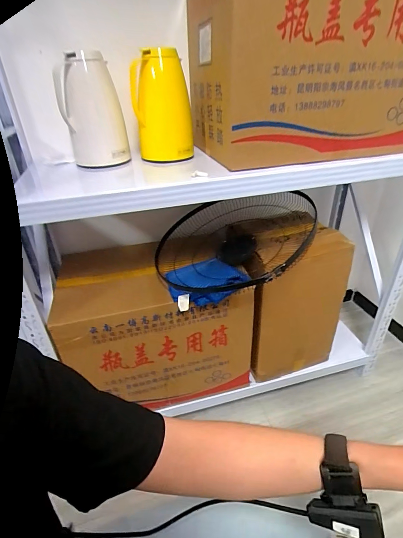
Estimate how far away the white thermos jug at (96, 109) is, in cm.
81.6
